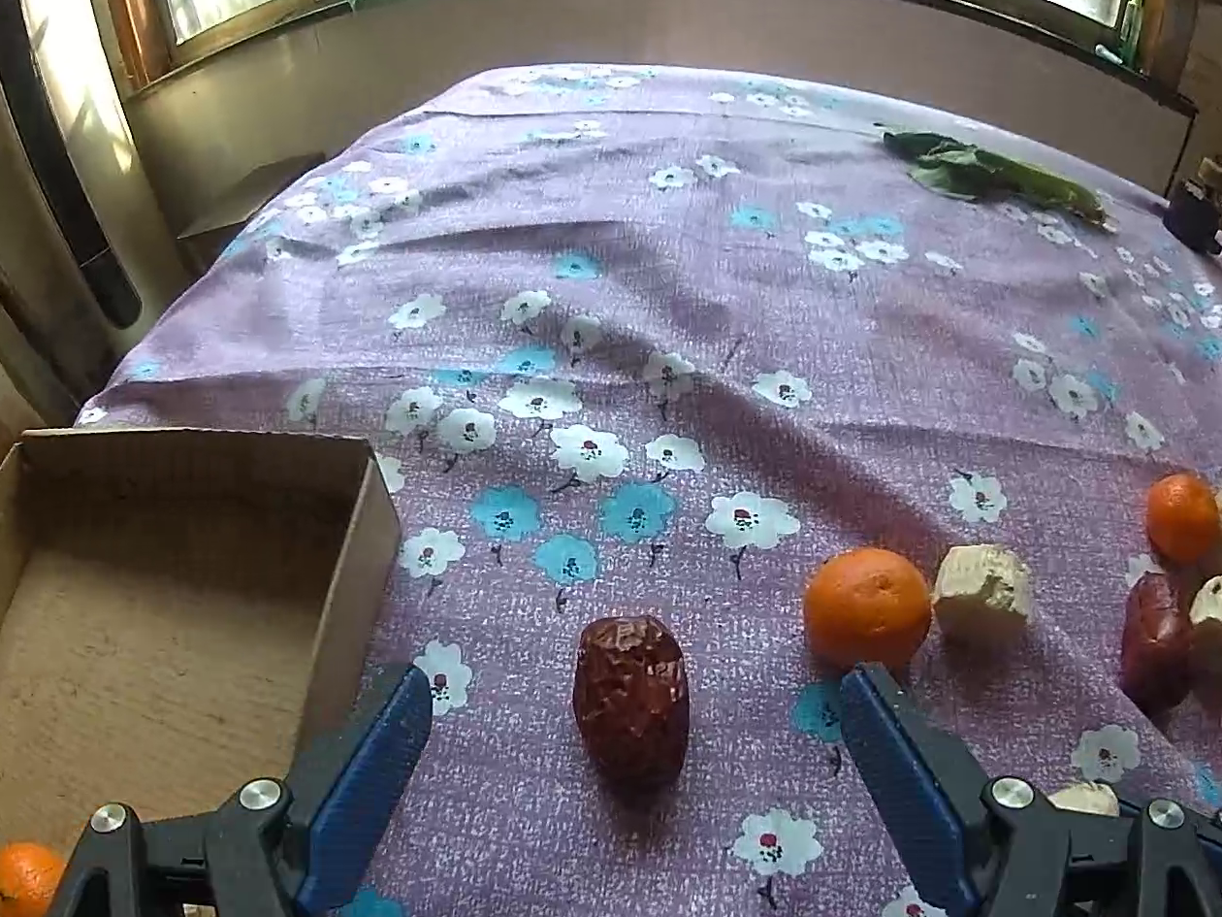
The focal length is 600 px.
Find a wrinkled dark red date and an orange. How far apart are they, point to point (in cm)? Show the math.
Wrinkled dark red date: at (629, 676), depth ≈ 13.1 cm
Orange: at (867, 603), depth ≈ 13.8 cm
Difference in the image plane ≈ 6.0 cm
Depth difference = 13.8 − 13.1 = 0.7 cm
Distance = √(difference in the image plane² + depth difference²) = √(6.0² + 0.7²) = 6.0 cm
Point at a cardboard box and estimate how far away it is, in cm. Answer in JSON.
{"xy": [155, 611], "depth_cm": 15.3}
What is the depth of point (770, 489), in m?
0.187
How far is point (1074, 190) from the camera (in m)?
0.315
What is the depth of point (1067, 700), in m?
0.133
